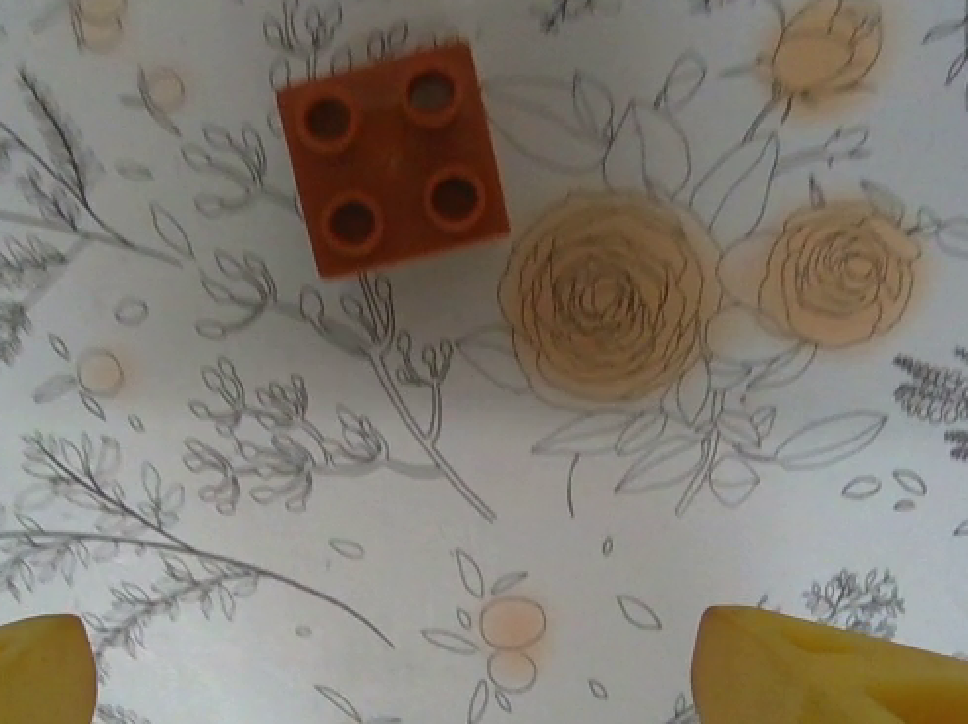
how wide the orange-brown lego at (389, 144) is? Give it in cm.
3.1 cm
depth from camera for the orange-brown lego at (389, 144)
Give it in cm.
11.9 cm
